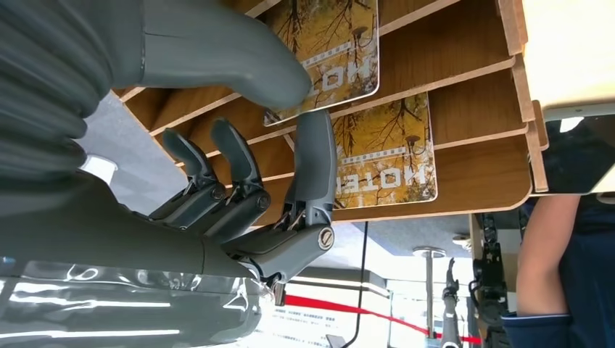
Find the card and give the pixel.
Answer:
(334, 61)

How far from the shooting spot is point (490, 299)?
59.50 inches
